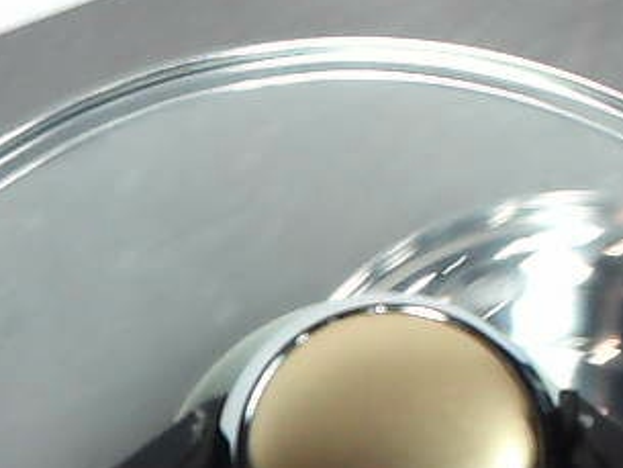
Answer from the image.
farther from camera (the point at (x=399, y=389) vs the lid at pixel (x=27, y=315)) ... lid at pixel (x=27, y=315)
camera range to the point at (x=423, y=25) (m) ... 0.699
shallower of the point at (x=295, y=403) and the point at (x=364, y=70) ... point at (x=295, y=403)
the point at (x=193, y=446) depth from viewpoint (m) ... 0.113
